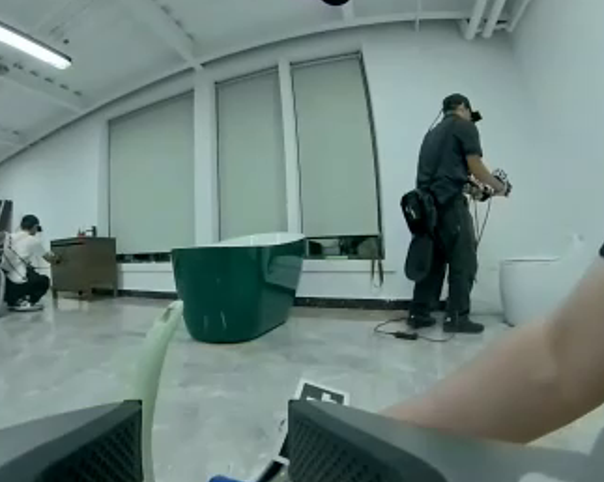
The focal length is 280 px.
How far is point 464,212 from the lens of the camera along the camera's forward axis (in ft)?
5.742

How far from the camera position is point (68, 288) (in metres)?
2.460

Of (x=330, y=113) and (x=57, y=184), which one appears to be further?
(x=57, y=184)

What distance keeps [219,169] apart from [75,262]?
195.4 centimetres

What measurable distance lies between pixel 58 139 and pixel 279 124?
11.656 ft

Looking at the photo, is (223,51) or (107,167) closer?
(223,51)

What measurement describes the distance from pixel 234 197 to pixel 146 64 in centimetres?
197.2

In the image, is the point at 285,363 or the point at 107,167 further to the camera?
the point at 107,167

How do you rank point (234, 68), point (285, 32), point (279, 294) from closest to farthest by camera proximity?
point (279, 294) < point (285, 32) < point (234, 68)

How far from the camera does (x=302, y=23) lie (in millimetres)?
2538

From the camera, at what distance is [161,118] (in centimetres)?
310.6

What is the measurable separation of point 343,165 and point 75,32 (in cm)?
301.1

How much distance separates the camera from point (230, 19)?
241.6 centimetres

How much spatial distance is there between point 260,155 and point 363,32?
5.550ft

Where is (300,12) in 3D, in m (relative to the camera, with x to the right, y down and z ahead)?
(0.111, -2.248, 2.453)

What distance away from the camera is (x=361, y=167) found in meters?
2.714

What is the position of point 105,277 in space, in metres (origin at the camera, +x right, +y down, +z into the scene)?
(-2.246, 0.398, 2.703)

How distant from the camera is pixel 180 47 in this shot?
7.976ft

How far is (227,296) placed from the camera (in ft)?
4.276

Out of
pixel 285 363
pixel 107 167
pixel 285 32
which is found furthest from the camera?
pixel 107 167

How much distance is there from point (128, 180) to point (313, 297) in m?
2.732

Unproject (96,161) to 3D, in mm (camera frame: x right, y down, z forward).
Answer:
(-2705, -1174, 3104)

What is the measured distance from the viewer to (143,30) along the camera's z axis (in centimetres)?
222.3
